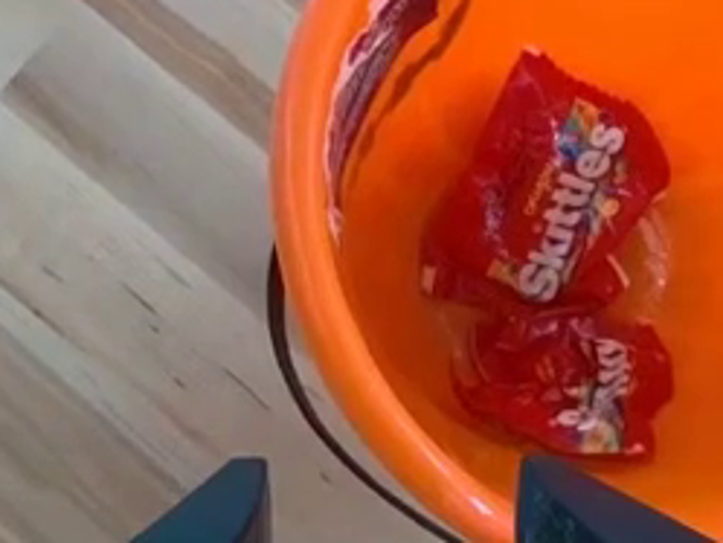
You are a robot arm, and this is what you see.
Subtracting the depth of pixel (344, 146) from that of pixel (268, 108) gives 9 centimetres.
Comparing pixel (599, 7) with pixel (94, 79), the object at greater depth is pixel (94, 79).
In camera coordinates, pixel (195, 79) has a depth of 32 centimetres.
In camera coordinates, pixel (129, 373) has a depth of 30 centimetres.
